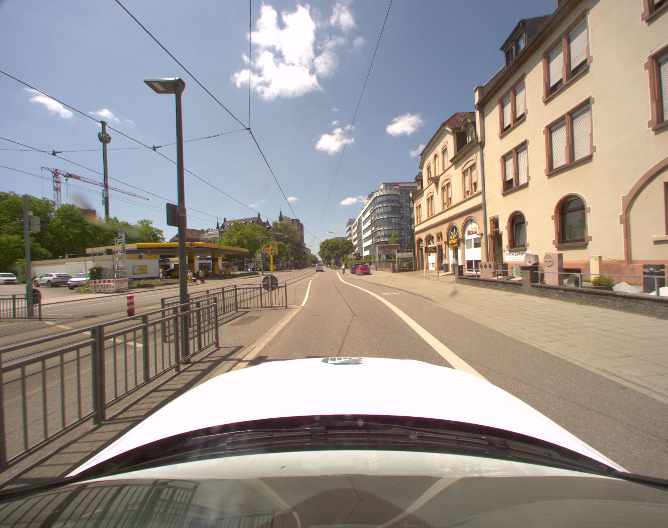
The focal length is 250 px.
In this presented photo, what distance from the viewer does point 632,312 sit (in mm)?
5712

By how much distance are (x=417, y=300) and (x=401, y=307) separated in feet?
5.95

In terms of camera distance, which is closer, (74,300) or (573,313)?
(573,313)

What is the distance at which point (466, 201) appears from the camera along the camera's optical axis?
62.2 ft

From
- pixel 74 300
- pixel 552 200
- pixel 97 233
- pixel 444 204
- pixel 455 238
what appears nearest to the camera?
pixel 552 200

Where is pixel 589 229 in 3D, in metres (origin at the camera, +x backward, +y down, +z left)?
(-9.70, -1.25, -9.72)

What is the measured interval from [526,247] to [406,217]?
62.7 m

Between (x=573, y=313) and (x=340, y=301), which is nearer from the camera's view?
(x=573, y=313)

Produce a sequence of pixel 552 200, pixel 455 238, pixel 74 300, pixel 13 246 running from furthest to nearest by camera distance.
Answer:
pixel 13 246 > pixel 455 238 > pixel 74 300 > pixel 552 200

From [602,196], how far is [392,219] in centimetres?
5878

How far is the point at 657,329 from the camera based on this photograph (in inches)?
180

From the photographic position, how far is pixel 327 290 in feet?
48.4

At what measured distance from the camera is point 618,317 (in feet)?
18.0

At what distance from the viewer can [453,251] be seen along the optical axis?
2193 centimetres

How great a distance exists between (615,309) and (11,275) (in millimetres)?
63324

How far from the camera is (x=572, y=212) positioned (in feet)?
36.3

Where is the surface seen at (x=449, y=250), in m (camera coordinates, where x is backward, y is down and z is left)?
(-22.60, -1.04, -10.03)

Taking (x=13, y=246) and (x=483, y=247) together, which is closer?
(x=483, y=247)

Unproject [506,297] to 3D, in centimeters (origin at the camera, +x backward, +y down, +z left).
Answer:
(-875, 121, -588)

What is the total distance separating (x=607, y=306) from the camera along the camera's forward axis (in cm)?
626

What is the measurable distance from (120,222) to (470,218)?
288 feet

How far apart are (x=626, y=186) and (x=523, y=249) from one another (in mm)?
5156

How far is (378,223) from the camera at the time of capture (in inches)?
2732
